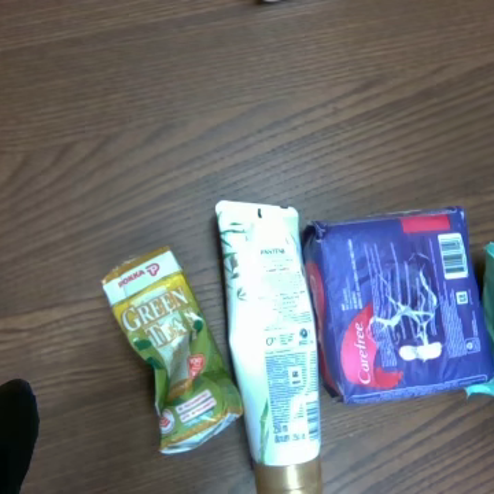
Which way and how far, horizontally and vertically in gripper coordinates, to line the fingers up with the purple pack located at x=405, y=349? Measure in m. Go 0.099 m right and 0.125 m down.
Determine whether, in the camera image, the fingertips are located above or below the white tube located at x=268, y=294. The fingertips appear below the white tube located at x=268, y=294 in the camera image.
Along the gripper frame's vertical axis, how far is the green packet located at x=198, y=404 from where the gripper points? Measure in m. It's 0.139 m down in the gripper's frame.
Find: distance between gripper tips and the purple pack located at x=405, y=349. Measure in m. About 0.236 m straight-line.
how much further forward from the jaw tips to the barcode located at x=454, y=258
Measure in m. Something like 0.214 m.
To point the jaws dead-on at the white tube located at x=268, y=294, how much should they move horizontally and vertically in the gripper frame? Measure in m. Go 0.005 m right and 0.098 m down.
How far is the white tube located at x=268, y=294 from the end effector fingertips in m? It measures 0.225 m.
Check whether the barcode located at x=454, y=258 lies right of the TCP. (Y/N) Y
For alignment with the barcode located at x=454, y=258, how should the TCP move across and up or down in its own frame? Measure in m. Move the gripper 0.139 m right and 0.075 m down.
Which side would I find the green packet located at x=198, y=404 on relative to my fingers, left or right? Going by the photo, left.
